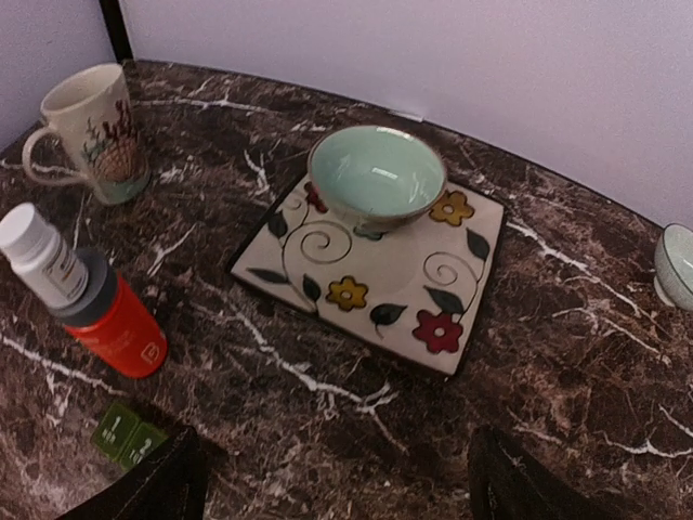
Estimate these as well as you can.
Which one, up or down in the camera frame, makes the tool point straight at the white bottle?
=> up
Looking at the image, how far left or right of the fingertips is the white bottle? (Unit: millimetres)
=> left: 153
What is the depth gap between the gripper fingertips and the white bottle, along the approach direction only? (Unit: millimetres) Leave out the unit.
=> 70
